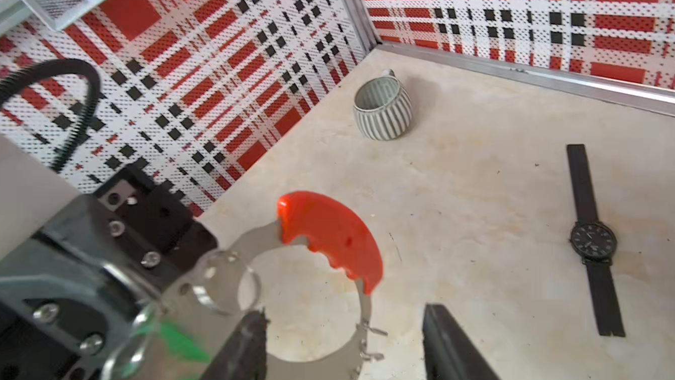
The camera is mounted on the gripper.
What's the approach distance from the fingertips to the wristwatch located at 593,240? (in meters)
0.220
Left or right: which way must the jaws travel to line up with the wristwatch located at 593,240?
right
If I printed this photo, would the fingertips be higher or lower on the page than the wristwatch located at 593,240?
lower
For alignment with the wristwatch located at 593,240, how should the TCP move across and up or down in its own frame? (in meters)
right by 0.267 and down by 0.158
